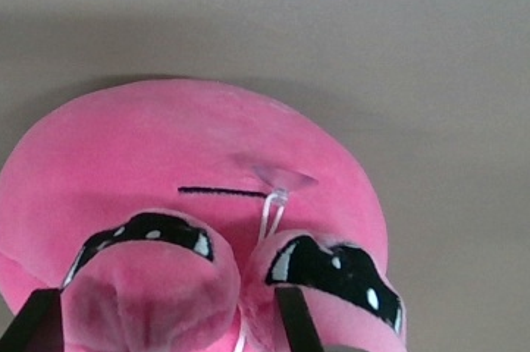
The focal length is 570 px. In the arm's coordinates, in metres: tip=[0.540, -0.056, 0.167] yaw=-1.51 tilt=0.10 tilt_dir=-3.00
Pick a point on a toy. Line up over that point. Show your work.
Toy: pixel (166, 200)
Going straight down, the gripper lands at: (167, 313)
Gap right in the picture ≈ -0.002 m
Gap up in the picture ≈ 0.015 m
Picture right, in the arm's axes = (cos(yaw), sin(yaw)) = (cos(-1.51), sin(-1.51)) = (0.061, -0.998)
Picture up, in the arm's axes = (-sin(yaw), cos(yaw)) = (0.998, 0.061)
Move = gap right × picture right + gap up × picture up = -0.002 × (0.061, -0.998) + 0.015 × (0.998, 0.061) = (0.015, 0.003) m
New position = tip + move = (0.540, -0.056) + (0.015, 0.003) = (0.555, -0.053) m
Distance to move = √(0.015² + 0.003²) = 0.015 m
Already lined up (within 0.02 m)? 0.015 < 0.02, so yes
